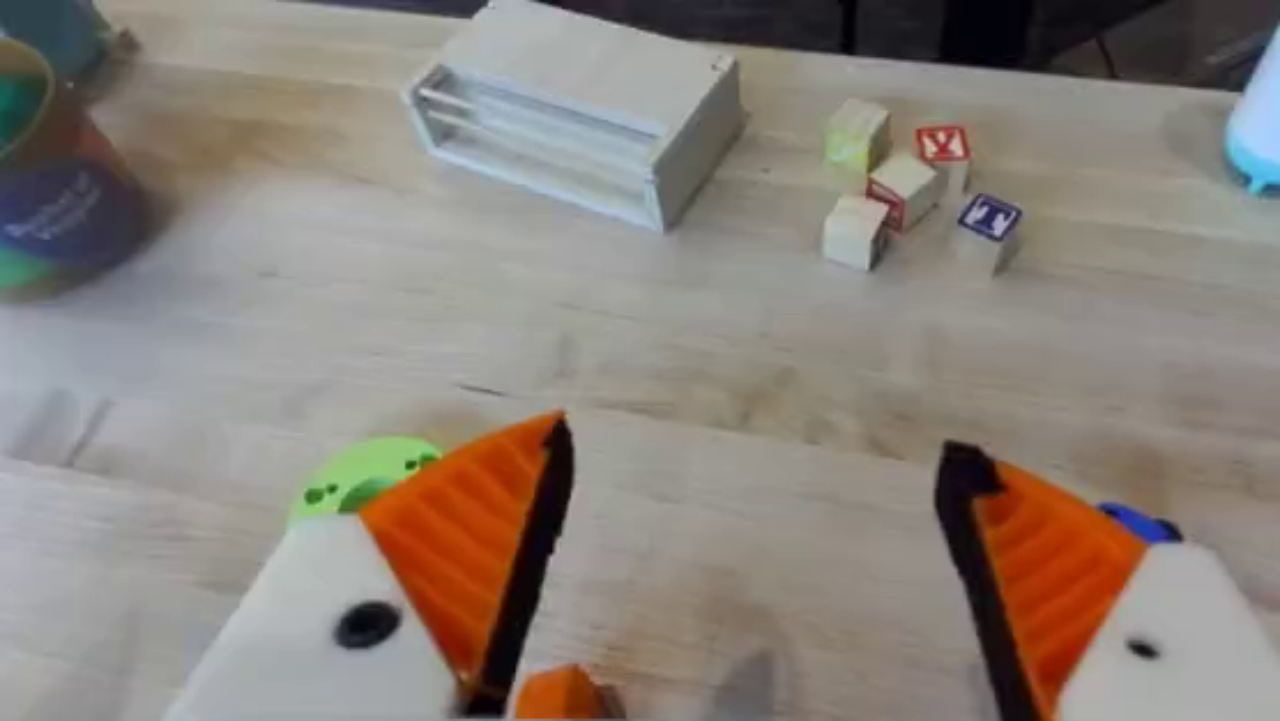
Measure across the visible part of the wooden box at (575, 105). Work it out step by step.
Real size ≈ 19.2 cm
Edge pixels: (437, 63), (723, 151)
Apparent size = √((723 - 437)² + (151 - 63)²) = 299 px
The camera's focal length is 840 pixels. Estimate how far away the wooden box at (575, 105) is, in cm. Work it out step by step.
Depth = focal length × real size / apparent size = 840 × 19.2 / 299 = 53.9 cm
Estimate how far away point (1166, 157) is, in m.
0.533
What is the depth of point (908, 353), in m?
0.469
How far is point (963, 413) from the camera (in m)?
0.447
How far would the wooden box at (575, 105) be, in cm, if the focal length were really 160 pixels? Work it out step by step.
Depth = focal length × real size / apparent size = 160 × 19.2 / 299 = 10.3 cm
